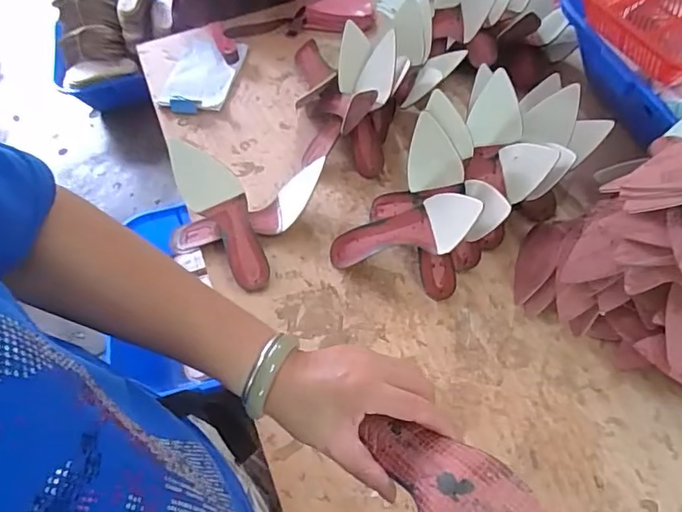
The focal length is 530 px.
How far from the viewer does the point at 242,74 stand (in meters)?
1.10

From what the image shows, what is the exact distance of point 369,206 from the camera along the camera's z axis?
2.862ft

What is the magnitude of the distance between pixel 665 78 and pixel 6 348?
84.7 cm

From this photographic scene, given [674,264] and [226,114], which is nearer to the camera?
[674,264]

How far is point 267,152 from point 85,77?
1509 millimetres

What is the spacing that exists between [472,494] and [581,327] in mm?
449

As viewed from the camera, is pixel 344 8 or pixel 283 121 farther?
pixel 344 8

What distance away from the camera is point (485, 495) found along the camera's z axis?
0.33 m

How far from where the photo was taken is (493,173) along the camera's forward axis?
789mm

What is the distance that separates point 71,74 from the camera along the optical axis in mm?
2114

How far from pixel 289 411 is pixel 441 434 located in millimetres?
111

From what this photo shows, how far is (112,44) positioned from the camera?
7.000ft

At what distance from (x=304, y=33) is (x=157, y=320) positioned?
0.93 metres

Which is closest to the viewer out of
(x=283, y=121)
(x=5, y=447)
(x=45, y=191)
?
(x=5, y=447)

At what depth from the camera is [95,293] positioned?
39.2 centimetres

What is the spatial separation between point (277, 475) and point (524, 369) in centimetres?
34.4

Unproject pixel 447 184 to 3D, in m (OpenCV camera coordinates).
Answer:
(0.154, -0.103, 0.760)

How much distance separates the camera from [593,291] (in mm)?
657

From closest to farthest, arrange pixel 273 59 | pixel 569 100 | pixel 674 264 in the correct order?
pixel 674 264, pixel 569 100, pixel 273 59

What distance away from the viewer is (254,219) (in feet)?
2.85

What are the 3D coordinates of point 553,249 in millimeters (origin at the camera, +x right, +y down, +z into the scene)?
(300, -10, 728)

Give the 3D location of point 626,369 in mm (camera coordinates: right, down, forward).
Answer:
(372, 148, 661)

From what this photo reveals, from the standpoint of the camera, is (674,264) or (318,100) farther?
(318,100)
